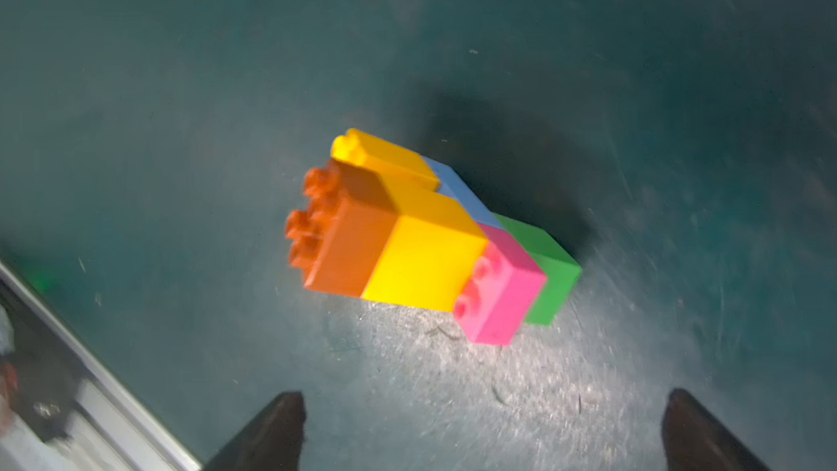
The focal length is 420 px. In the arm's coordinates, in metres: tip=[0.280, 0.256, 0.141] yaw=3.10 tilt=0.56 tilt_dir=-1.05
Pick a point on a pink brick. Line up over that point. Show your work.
Pink brick: at (502, 291)
Spot straight below the gripper: (529, 322)
Error right in the picture ≈ -0.007 m
Error up in the picture ≈ 0.014 m
Picture right, in the arm's axes = (cos(yaw), sin(yaw)) = (cos(3.10), sin(3.10)) = (-0.999, 0.042)
Picture up, in the arm's axes = (-sin(yaw), cos(yaw)) = (-0.042, -0.999)
Move = error right × picture right + error up × picture up = -0.007 × (-0.999, 0.042) + 0.014 × (-0.042, -0.999) = (0.006, -0.014) m
Goal = tip + move = (0.280, 0.256) + (0.006, -0.014) = (0.286, 0.242) m
Distance to move = √(0.006² + (-0.014)²) = 0.015 m
Lined up already (within 0.02 m)? 0.015 < 0.02, so yes
